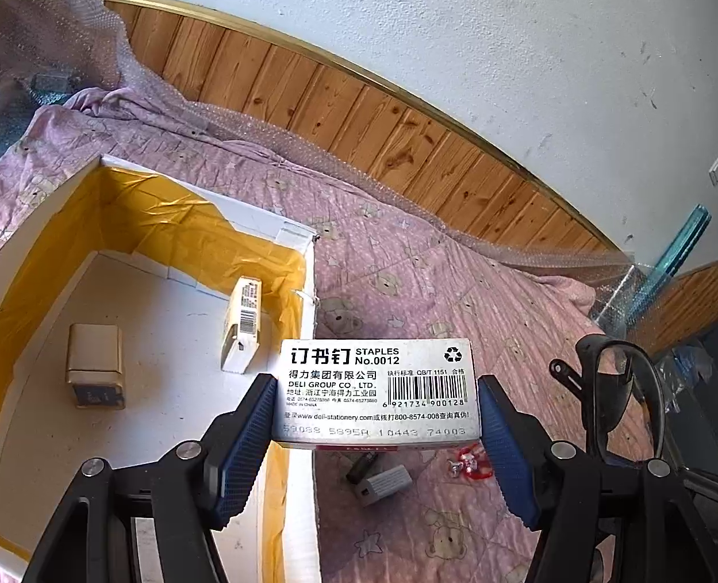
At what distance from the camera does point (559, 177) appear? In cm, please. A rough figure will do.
Approximately 72 centimeters
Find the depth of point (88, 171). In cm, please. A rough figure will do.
Approximately 23 centimeters
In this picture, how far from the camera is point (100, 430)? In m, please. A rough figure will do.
Approximately 0.21 meters
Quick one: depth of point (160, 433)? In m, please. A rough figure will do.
Approximately 0.24 meters
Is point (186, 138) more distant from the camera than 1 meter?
No
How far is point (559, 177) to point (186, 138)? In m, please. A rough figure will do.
Approximately 0.81 meters
